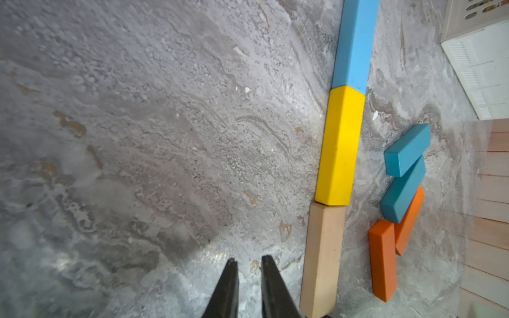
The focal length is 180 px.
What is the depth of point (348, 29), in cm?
14.2
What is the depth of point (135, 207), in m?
0.088
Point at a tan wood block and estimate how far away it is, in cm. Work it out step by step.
Position in the image: (324, 258)
Endpoints: (304, 259), (340, 263)
Apparent span = √((340 − 304)² + (263 − 259)²) = 36 px
Physical span ≈ 3.1 cm
Distance from the camera = focal length × physical span ÷ apparent span = 180 × 3.1 ÷ 36 = 15.5 cm
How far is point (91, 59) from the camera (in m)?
0.075
